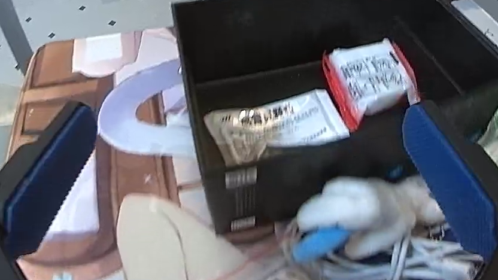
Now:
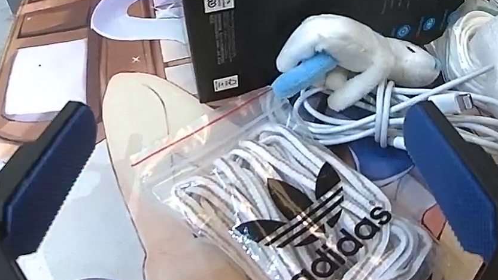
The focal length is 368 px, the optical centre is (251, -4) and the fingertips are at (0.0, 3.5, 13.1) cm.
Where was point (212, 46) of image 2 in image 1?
[230, 198]
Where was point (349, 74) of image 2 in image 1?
[367, 231]
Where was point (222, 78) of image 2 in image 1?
[239, 219]
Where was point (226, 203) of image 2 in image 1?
out of view
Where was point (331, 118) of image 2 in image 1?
[346, 261]
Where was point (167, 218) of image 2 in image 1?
out of view
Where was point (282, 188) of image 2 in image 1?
out of view
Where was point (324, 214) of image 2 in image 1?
out of view
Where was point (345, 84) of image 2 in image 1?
[363, 237]
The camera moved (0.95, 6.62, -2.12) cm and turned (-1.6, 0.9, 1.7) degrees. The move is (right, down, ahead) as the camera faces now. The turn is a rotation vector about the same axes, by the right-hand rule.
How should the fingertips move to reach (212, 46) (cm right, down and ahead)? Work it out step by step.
Same point in image 1: (230, 198)
Lens distortion: too large to triangulate
Depth: about 16.9 cm
Right of the camera = (x - centre x) * depth / focal length = (212 - 251) * 16.9 / 368 = -1.8 cm
Down from the camera = (y - centre y) * depth / focal length = (46 - (-4)) * 16.9 / 368 = 2.3 cm
Offset = (right, down, depth) - fingertips = (-1.8, 2.3, 16.9) - (0.0, 3.5, 13.1) = (-1.8, -1.2, 3.8) cm
Between the fingers? no
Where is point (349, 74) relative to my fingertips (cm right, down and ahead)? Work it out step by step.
Same point in image 1: (367, 231)
Lens distortion: too large to triangulate
Depth: about 16.4 cm
Right of the camera: about 4.5 cm
Down from the camera: about 3.6 cm
Offset = (right, down, depth) - fingertips = (4.5, 3.6, 16.4) - (0.0, 3.5, 13.1) = (4.5, 0.1, 3.3) cm
Between the fingers? no
